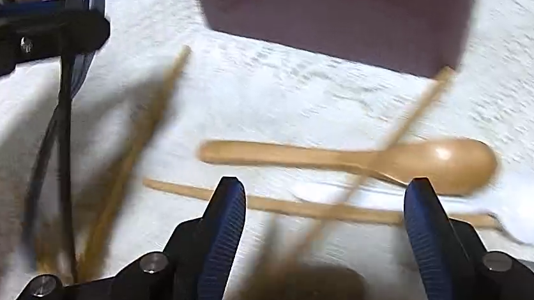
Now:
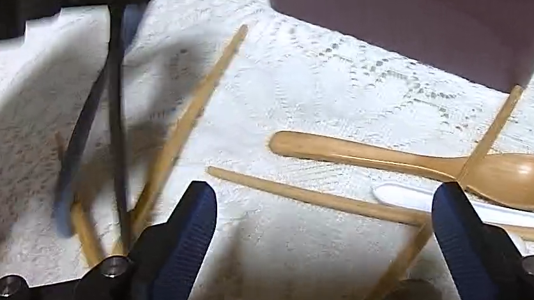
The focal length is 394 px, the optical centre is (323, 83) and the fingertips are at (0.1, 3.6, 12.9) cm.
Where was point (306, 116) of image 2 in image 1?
[234, 125]
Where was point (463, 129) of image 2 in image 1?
[386, 120]
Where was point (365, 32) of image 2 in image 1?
[292, 39]
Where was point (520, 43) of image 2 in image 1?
[439, 25]
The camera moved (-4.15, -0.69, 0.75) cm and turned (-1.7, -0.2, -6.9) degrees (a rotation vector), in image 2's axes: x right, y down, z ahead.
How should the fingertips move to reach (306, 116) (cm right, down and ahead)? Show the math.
Same point in image 1: (234, 125)
Lens distortion: small
With the camera's turn undone = (234, 125) rotated by (1.7, 0.2, 6.9) degrees = (232, 102)
Parallax in x = 232 - 306 = -74 px
Pixels from centre = 232 - 323 = -91 px
Depth = (focal length * move right - pixels from centre * move ahead) / parallax = (394 * (-4.15) - (-91) * 0.75) / (-74) = (-1635.1 - (-68.25)) / (-74) = -1566.85 / (-74) = 21.2 cm
Right of the camera = (x - centre x) * depth / focal length = (306 - 323) * 21.2 / 394 = -0.9 cm
Down from the camera = (y - centre y) * depth / focal length = (116 - 83) * 21.2 / 394 = 1.8 cm
Offset = (right, down, depth) - fingertips = (-0.9, 1.8, 21.2) - (0.1, 3.6, 12.9) = (-1.0, -1.8, 8.3) cm
Between the fingers? no
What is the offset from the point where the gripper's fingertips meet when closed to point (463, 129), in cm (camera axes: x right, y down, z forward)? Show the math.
Same point in image 1: (386, 120)
Lens distortion: too large to triangulate
Depth by eye ~ 19.6 cm
Right of the camera ~ 7.3 cm
Down from the camera ~ 2.4 cm
Offset = (right, down, depth) - fingertips = (7.3, 2.4, 19.6) - (0.1, 3.6, 12.9) = (7.2, -1.2, 6.7) cm
Between the fingers? no
